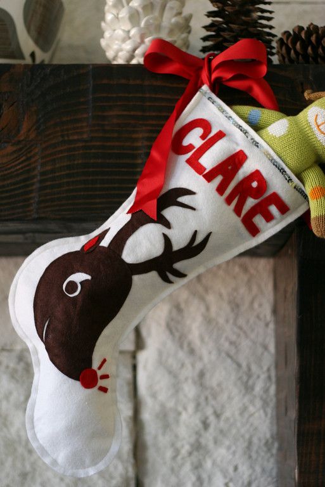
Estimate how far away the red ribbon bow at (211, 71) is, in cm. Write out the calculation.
Endpoints: (154, 39), (154, 219)
Real size ≈ 24.3 cm
Apparent size = 219 - 39 = 180 px
Focal length ≈ 550 px
Depth = focal length * real size / apparent size = 550 * 24.3 / 180 = 74.2 cm
